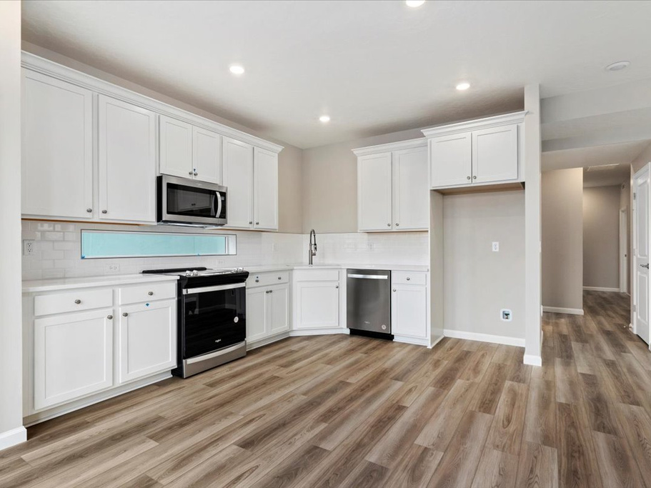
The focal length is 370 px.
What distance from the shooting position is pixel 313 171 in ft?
18.6

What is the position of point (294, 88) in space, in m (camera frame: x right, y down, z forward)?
(-0.30, -1.55, 3.63)

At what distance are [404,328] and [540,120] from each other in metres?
2.72

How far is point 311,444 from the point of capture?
85.5 inches

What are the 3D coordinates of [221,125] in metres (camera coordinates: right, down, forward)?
(-1.11, -1.27, 3.91)

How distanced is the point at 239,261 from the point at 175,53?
242cm

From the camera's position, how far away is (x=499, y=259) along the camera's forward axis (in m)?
4.38

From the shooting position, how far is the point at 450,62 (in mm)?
3106

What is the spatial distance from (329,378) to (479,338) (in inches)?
87.5

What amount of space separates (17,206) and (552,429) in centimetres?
361

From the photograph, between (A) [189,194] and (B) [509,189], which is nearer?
(A) [189,194]

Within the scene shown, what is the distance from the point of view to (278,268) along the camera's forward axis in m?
4.48

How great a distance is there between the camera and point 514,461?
1998mm

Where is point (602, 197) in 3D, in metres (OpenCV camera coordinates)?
(6.82, -1.14, 8.98)

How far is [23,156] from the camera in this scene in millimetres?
2460

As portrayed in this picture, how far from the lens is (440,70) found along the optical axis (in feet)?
10.7

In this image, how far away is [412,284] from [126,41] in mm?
3595

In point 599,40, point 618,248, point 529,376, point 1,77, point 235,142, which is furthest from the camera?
point 618,248

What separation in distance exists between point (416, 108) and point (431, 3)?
72.7 inches

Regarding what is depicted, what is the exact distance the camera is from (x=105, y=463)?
1.98m

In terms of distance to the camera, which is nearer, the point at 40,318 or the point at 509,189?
the point at 40,318

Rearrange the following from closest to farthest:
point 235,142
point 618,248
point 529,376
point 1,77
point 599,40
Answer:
point 1,77, point 599,40, point 529,376, point 235,142, point 618,248
